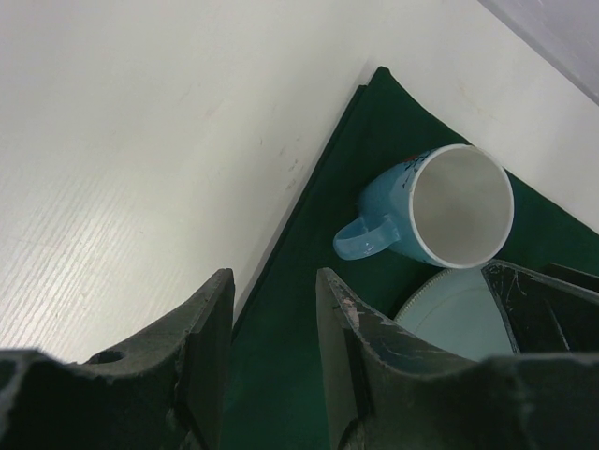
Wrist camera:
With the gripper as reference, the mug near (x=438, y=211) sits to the right.
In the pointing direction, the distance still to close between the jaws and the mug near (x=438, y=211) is 136 millimetres.
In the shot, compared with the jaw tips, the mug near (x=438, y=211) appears higher.
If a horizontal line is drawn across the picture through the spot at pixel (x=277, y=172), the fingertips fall below it.
